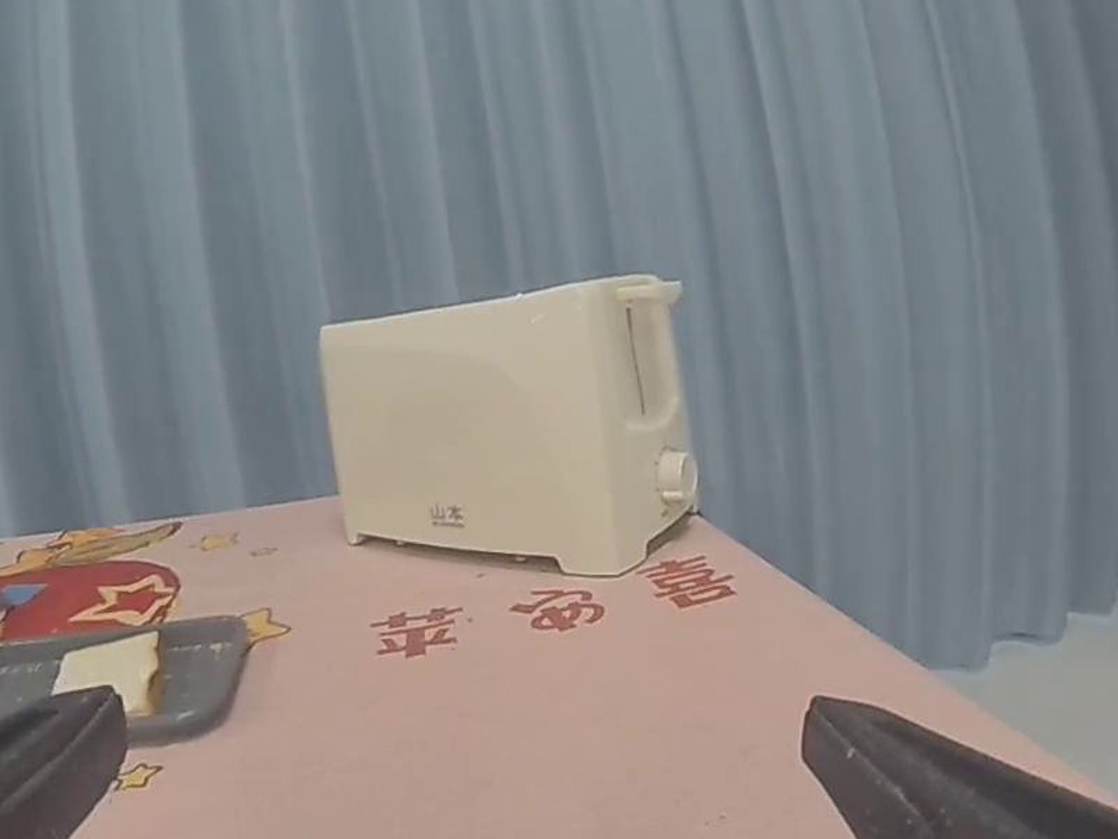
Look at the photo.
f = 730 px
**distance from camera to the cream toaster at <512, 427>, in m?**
Roughly 0.410m.

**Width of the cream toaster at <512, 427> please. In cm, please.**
Roughly 14.8cm.

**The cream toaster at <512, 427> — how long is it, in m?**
Roughly 0.238m.

